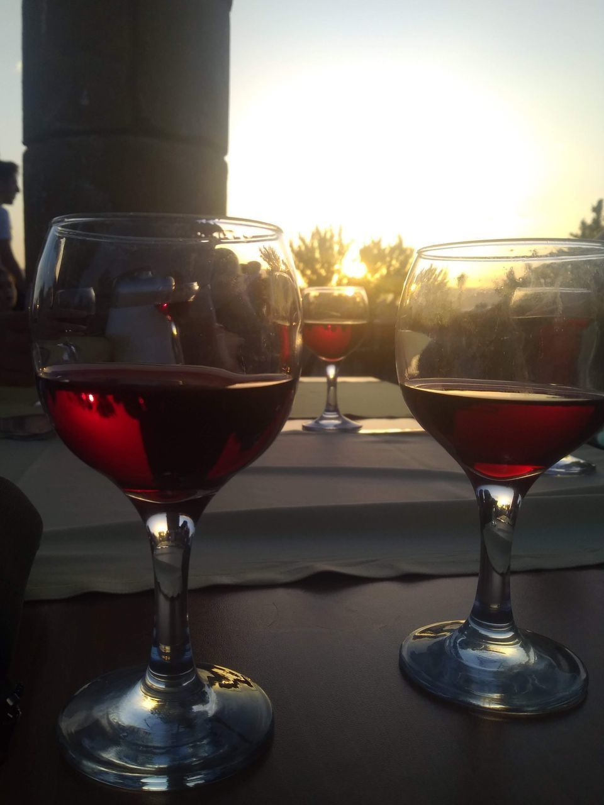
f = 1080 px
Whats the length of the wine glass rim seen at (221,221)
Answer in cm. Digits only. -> 6.8
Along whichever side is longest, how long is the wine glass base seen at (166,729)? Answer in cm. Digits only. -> 5.9
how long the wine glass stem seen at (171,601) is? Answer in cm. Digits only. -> 5.2
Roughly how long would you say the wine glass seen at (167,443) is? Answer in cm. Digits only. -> 16.5
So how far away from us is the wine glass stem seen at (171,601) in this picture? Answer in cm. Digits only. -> 31.7
